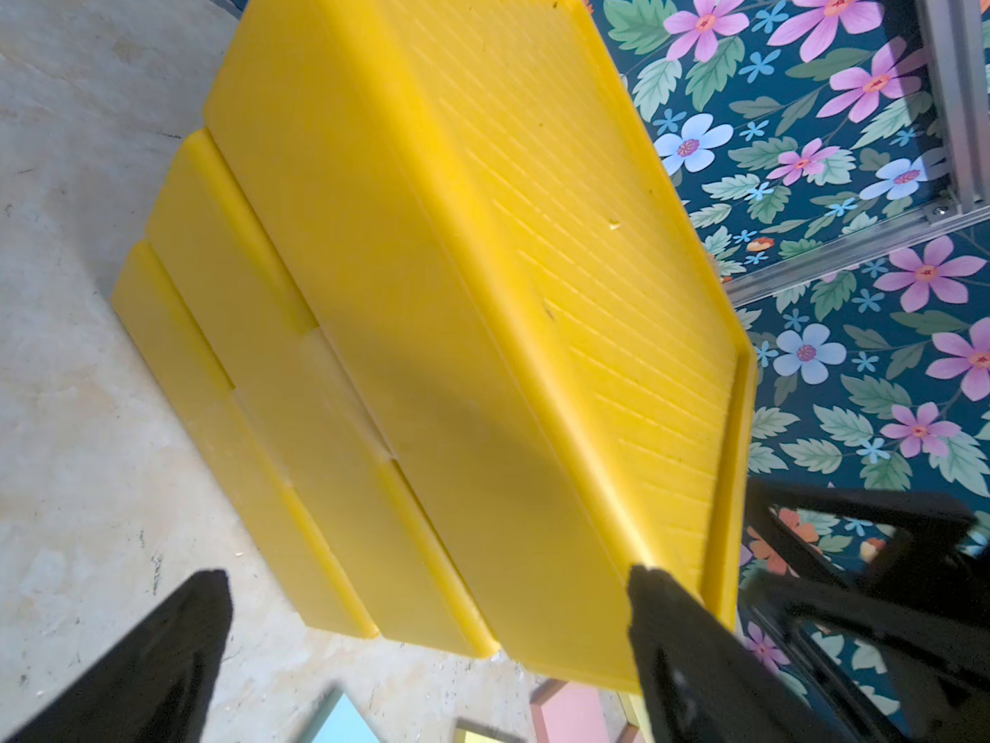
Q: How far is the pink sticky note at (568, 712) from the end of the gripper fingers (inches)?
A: 15.6 in
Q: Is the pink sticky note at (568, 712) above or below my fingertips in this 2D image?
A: below
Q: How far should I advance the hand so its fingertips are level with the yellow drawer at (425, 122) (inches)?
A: 2.0 in
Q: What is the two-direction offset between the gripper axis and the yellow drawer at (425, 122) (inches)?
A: 0.1 in left / 3.1 in up
